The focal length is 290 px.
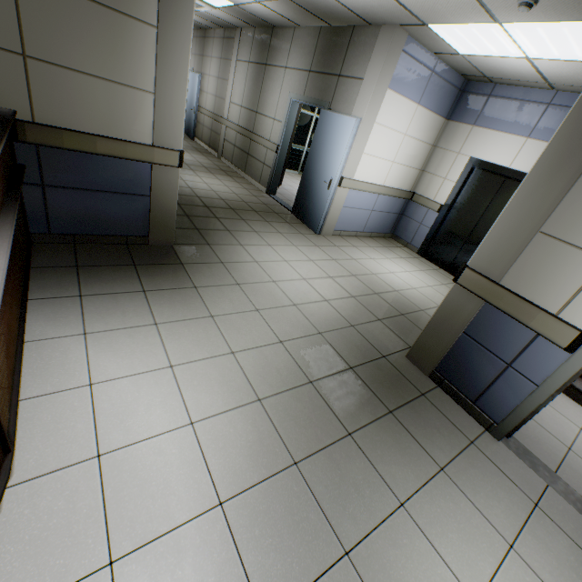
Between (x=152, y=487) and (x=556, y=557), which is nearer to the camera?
(x=152, y=487)

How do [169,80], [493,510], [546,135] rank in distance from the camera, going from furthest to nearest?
[546,135] → [169,80] → [493,510]

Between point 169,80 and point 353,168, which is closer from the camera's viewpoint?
point 169,80

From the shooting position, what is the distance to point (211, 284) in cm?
325

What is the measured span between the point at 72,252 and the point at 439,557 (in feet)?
12.8

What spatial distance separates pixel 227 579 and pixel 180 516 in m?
0.35

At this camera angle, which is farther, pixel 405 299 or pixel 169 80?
pixel 405 299

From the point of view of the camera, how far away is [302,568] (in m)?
1.42

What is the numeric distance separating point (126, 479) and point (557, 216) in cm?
322

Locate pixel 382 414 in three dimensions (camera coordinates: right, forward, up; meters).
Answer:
(0.75, 2.39, -1.01)

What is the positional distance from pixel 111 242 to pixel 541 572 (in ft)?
14.7

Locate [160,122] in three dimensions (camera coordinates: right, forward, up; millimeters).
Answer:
(-1314, 2930, 1698)

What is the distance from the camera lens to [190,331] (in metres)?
2.55

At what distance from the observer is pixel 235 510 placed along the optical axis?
1.54 m

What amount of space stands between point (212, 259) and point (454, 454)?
3178 mm

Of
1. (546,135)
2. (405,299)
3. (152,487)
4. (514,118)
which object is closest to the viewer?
(152,487)

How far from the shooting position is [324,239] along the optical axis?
222 inches

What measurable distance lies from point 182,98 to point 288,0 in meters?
3.38

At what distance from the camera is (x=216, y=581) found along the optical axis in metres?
1.30

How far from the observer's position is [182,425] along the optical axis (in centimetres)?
184

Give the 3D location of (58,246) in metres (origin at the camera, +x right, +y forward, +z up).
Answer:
(-2.42, 3.03, 0.46)

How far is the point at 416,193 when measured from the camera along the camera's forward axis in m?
6.52

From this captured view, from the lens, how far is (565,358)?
6.98 feet
